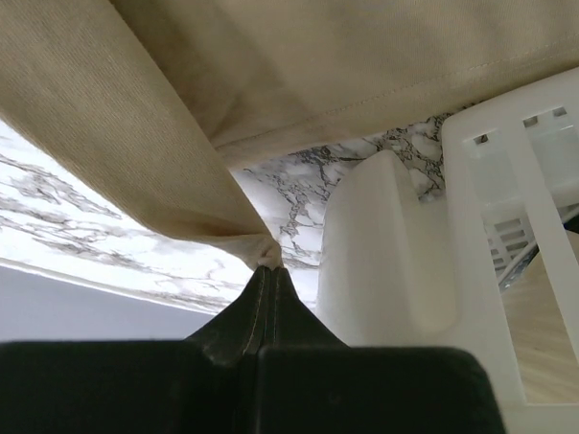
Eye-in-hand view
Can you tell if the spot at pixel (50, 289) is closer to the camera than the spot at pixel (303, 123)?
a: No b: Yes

a

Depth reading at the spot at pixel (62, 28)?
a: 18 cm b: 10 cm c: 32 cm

b

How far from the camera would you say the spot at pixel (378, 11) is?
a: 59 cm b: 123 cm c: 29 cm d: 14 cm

d

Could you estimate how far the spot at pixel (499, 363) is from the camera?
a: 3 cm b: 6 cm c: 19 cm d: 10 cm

d

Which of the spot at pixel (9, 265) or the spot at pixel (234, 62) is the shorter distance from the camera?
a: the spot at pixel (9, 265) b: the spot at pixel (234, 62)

b

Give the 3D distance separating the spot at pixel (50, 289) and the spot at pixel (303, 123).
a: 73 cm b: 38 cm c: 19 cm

b

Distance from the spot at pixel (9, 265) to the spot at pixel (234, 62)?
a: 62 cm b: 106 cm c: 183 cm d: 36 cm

d

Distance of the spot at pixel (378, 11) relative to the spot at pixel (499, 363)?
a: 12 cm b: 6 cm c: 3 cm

a

